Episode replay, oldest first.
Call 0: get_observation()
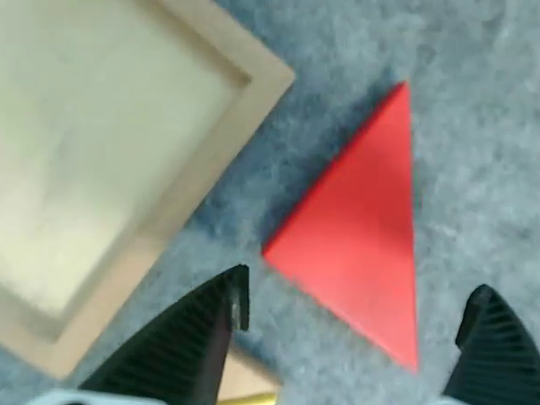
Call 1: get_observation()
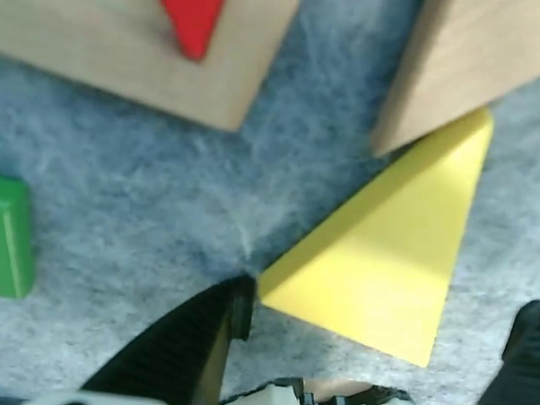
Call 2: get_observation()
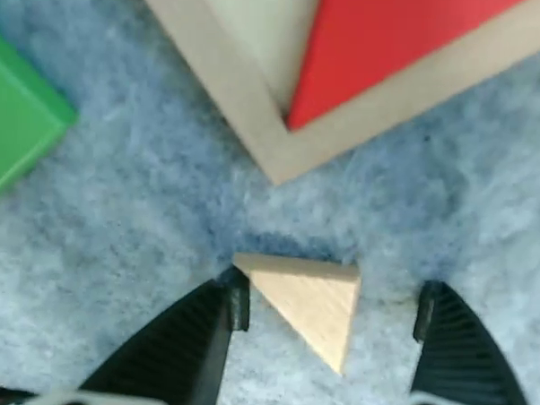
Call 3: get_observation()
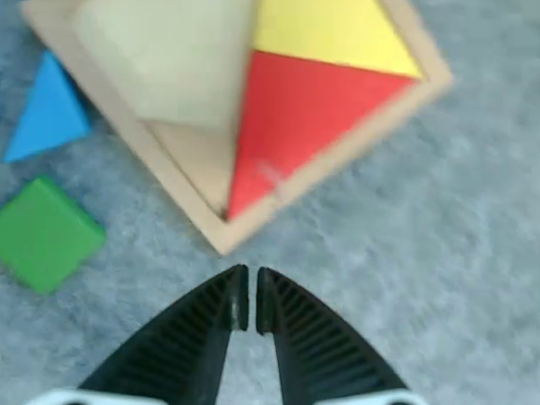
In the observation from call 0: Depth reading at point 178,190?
approx. 12.0 centimetres
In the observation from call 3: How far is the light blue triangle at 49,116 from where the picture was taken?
approx. 15.4 centimetres
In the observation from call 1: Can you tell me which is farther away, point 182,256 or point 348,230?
point 182,256
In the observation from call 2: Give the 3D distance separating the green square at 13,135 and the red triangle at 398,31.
approx. 8.5 centimetres
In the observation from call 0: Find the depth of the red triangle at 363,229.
approx. 12.6 centimetres
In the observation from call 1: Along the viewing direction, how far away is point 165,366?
approx. 8.4 centimetres
